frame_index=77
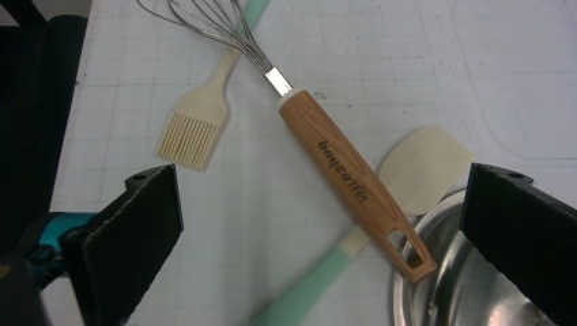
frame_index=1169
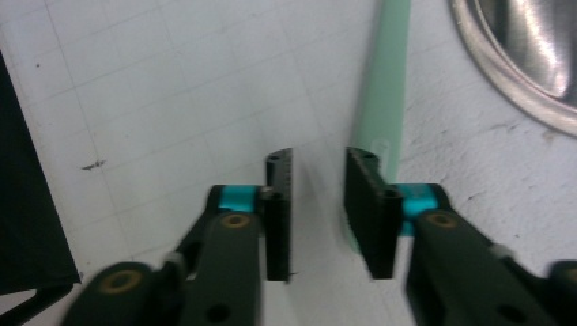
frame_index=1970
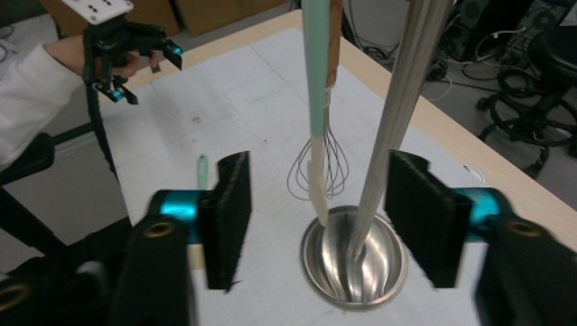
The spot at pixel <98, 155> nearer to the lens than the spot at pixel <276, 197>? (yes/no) No
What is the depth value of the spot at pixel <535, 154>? Approx. 120.4cm
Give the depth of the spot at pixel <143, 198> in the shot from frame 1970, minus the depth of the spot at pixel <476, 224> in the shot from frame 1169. 37.3cm
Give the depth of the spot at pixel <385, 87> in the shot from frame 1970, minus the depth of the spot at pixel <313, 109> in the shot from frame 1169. 49.4cm
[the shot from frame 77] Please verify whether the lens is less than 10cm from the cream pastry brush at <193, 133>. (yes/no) No
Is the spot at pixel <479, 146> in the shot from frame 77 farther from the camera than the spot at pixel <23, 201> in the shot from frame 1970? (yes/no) No
